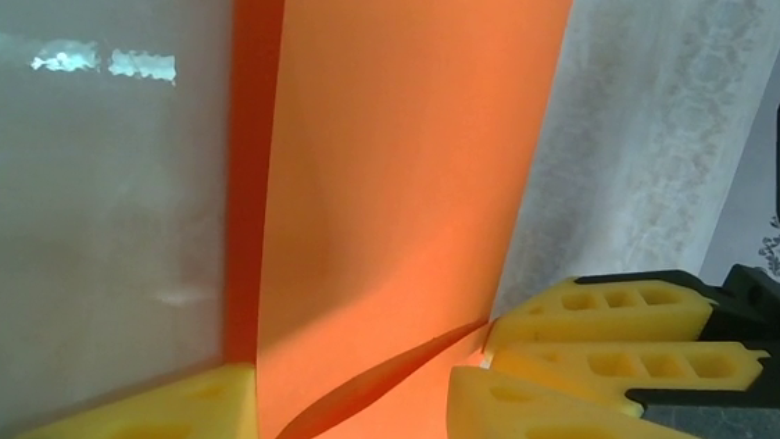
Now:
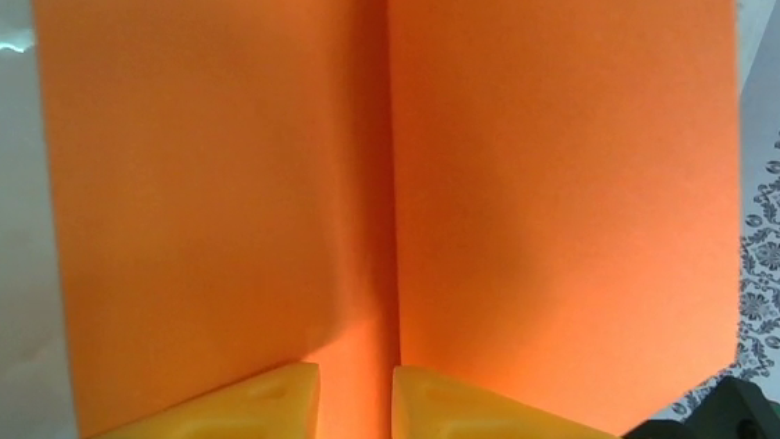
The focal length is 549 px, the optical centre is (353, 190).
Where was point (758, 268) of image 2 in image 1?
out of view
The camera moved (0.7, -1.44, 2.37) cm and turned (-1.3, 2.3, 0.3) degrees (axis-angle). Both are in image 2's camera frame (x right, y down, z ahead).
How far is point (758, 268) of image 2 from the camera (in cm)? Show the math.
Match in image 1: out of view, so can't triangulate
Depth ~ 58.3 cm
